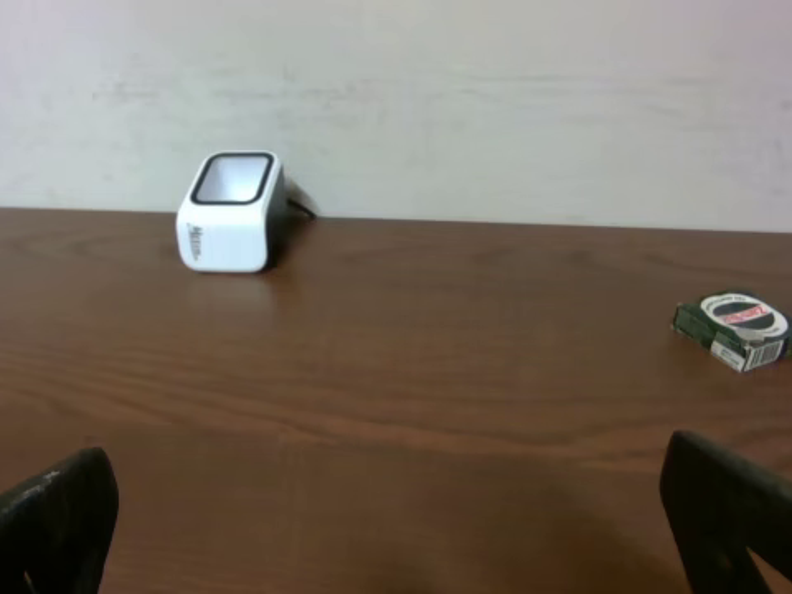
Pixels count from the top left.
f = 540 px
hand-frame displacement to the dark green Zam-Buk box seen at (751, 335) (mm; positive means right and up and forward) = +262, -111, +260
